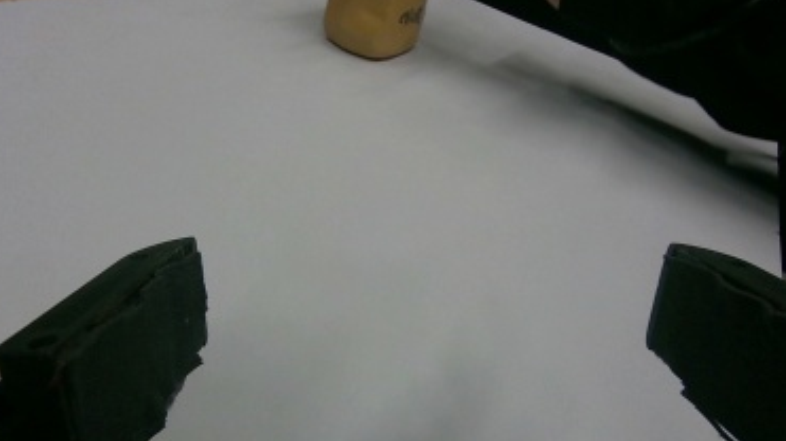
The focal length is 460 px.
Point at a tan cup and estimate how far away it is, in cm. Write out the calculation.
Position in the image: (371, 13)
Edge pixels: (325, 23), (420, 23)
Span in pixels = 420 - 325 = 95 px
Actual span ≈ 7.5 cm
Depth = focal length × actual span / span in pixels = 460 × 7.5 / 95 = 36.3 cm
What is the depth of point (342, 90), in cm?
31.8
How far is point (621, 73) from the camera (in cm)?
46.5
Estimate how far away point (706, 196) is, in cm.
32.0
